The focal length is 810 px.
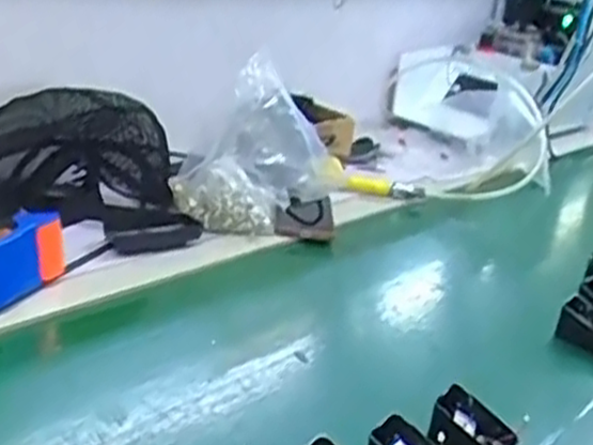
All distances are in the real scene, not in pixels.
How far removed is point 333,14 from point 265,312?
2.617 feet

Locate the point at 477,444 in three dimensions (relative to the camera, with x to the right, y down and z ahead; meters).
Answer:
(0.143, 0.176, 0.639)

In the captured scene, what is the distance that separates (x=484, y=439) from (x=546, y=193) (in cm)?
84.6

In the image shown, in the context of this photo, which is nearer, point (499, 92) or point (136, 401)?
point (136, 401)

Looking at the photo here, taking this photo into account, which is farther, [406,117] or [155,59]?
[155,59]

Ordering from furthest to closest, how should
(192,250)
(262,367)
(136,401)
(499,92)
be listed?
(499,92)
(192,250)
(262,367)
(136,401)

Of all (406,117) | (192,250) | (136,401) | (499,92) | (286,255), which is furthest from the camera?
(406,117)

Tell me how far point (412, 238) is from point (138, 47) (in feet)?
2.92

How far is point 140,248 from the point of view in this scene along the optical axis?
2.935ft

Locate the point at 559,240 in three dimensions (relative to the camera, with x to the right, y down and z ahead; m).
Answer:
(0.478, 0.032, 1.472)

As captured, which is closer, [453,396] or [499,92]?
[453,396]

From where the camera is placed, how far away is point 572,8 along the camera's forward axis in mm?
1659

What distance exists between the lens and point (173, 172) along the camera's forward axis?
1.07m

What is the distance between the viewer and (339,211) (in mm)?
1163

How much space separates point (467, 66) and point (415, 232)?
20.66 inches

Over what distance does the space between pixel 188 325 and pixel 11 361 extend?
27.0 centimetres

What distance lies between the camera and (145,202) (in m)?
1.02

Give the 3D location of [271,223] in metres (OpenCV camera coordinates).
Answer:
(-0.031, 0.001, 1.006)

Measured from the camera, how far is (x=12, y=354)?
0.76 metres

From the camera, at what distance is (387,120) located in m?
1.66

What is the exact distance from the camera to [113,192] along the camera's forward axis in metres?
1.03

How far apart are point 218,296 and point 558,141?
101.1 centimetres

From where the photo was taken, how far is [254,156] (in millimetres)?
989
